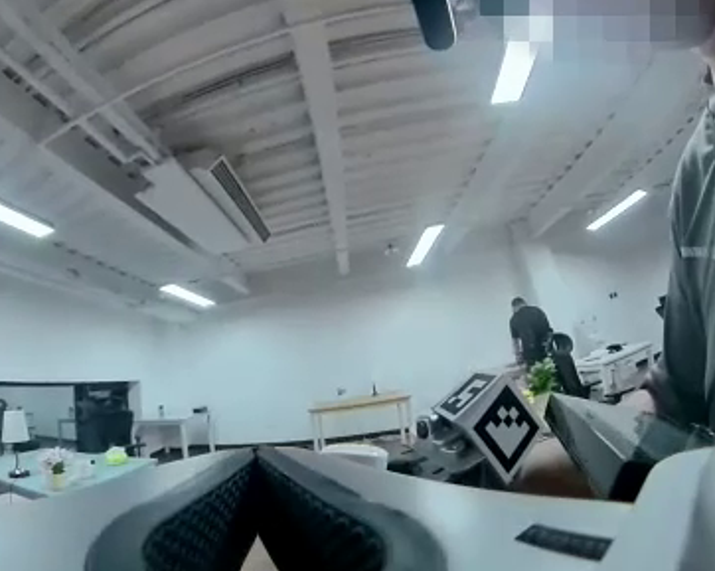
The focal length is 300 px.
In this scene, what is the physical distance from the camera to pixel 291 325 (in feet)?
14.883

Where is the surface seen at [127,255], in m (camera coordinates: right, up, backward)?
(-2.788, 0.392, -2.912)

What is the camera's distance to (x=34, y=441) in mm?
1772

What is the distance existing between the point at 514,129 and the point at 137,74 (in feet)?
9.863

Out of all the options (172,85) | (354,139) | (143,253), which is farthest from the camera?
(143,253)

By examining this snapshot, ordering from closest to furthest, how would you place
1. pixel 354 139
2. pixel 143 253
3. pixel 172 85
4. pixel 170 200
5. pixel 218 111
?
pixel 172 85 < pixel 218 111 < pixel 170 200 < pixel 354 139 < pixel 143 253

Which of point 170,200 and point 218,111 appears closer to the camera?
point 218,111

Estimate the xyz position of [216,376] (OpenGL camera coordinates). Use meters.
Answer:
(-2.174, -1.481, -4.218)

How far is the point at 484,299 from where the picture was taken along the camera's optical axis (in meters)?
4.822

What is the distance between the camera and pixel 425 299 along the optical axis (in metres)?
4.791

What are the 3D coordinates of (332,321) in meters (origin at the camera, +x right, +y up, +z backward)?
(-0.367, -0.550, -4.617)

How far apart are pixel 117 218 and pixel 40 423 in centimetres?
265.3

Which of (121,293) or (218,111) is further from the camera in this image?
(121,293)

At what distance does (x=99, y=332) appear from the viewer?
3060 mm

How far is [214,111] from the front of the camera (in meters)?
1.672

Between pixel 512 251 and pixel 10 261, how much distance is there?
21.630 ft

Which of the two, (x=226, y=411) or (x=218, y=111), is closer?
(x=218, y=111)

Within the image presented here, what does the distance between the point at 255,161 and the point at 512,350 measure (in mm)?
4538

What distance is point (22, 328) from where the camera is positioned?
183.7 centimetres

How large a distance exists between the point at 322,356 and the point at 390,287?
58.80 inches

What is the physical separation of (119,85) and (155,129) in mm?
426

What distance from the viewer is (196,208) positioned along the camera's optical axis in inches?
84.62

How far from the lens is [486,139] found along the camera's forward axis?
9.455 ft
